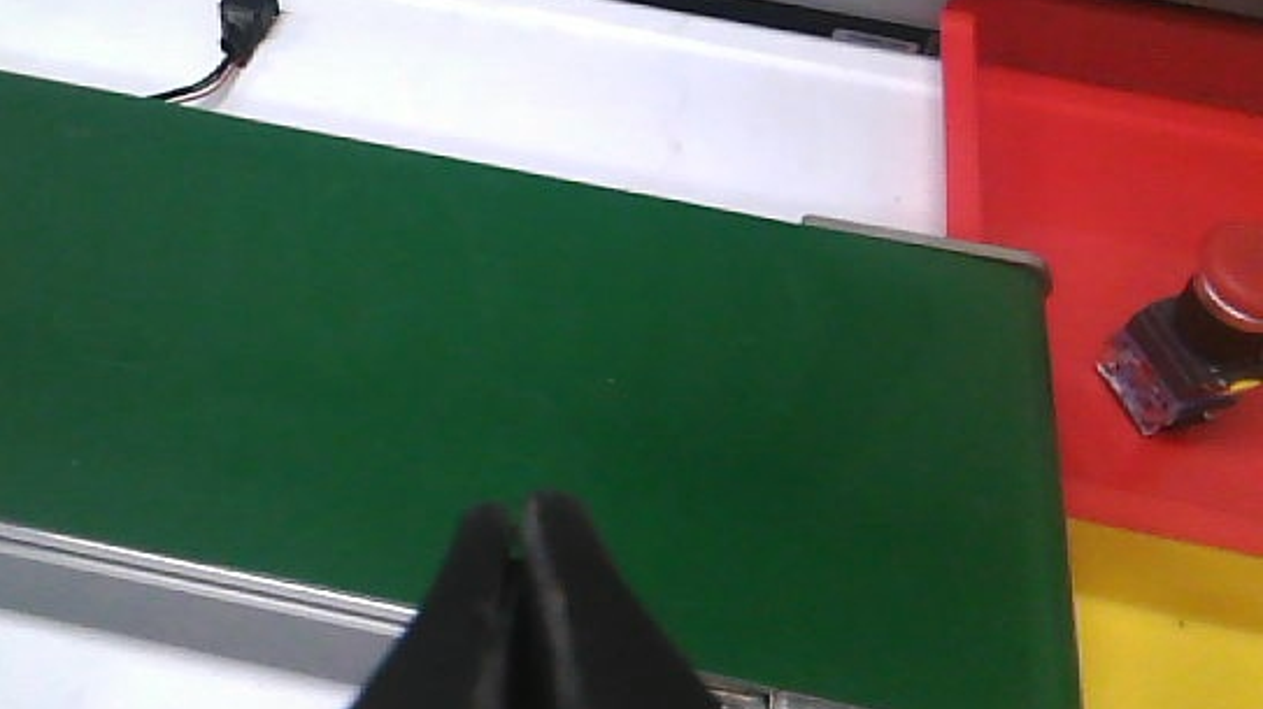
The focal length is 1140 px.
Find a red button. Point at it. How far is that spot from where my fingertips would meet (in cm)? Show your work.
Where the fingertips would meet: pixel (540, 591), depth ≈ 11.7 cm
Red button: pixel (1229, 270), depth ≈ 35.5 cm
Ahead = object depth - fingertip depth = 35.5 - 11.7 = 23.8 cm
Right of the fingertips ≈ 21.8 cm
Down from the fingertips ≈ -3.4 cm
Distance = √(ahead² + right² + down²) = √(23.8² + 21.8² + (-3.4)²) = 32.5 cm
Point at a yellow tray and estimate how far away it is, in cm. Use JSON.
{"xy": [1166, 607], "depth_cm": 36.5}
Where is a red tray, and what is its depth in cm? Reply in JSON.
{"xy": [1105, 117], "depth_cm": 50.0}
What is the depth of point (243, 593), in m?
0.29
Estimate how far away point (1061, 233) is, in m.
0.46
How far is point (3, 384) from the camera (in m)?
0.32
